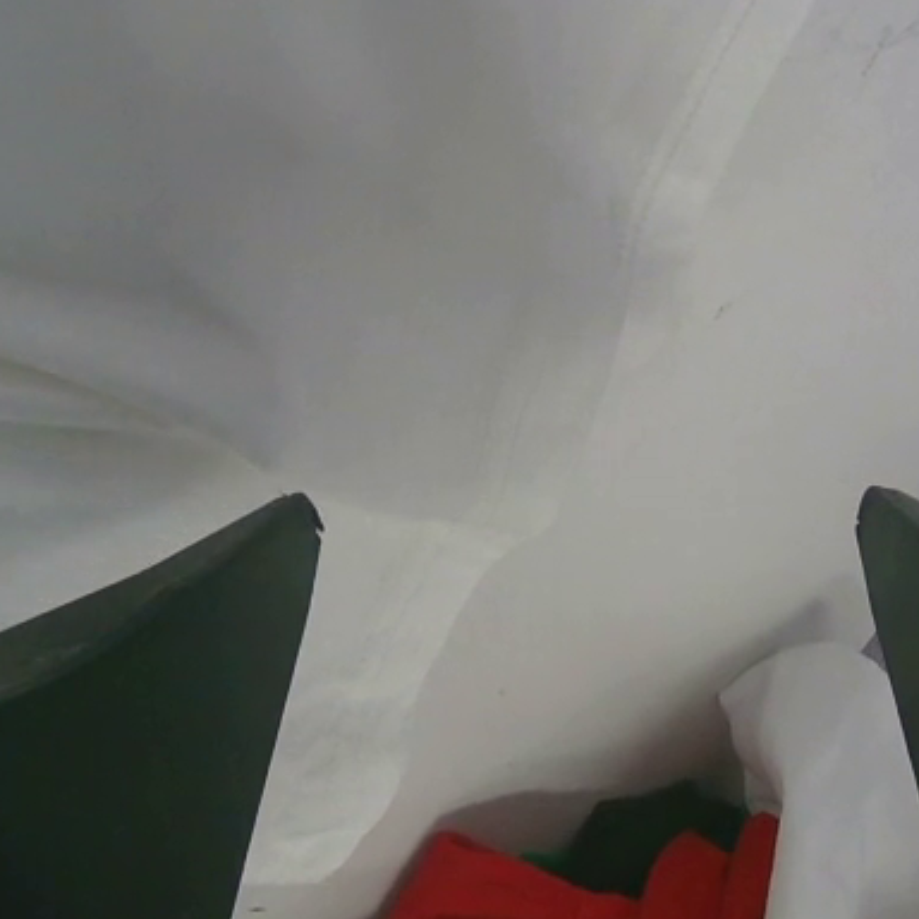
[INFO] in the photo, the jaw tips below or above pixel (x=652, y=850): Above.
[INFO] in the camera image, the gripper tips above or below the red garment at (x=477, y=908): Above.
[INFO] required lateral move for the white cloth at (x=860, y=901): Right.
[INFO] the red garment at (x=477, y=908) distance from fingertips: 17.3 centimetres.
